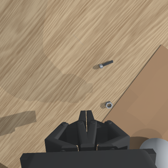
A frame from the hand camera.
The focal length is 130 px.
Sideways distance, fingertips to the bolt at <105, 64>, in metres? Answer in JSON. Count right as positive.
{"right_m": 0.028}
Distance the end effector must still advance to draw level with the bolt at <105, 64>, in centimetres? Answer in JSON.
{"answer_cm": 4.4}
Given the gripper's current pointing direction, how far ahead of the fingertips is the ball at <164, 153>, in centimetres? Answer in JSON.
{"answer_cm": 0.6}
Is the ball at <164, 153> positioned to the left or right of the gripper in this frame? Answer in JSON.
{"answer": "right"}
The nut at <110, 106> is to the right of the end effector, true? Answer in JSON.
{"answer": true}
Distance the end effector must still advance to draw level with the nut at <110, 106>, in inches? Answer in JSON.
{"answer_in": 1.9}
